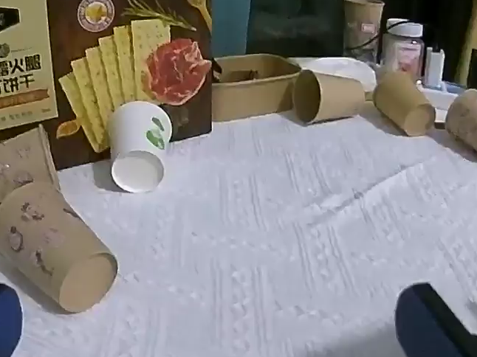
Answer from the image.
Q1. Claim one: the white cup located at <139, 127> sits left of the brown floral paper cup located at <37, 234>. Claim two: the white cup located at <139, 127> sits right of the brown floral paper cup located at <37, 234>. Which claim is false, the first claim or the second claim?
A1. The first claim

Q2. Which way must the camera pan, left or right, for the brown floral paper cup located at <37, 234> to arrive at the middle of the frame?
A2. Left

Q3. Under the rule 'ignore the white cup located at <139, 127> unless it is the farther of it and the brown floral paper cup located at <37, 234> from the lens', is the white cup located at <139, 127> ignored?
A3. No

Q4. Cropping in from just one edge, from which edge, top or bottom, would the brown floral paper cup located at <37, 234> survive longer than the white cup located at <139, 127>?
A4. Top

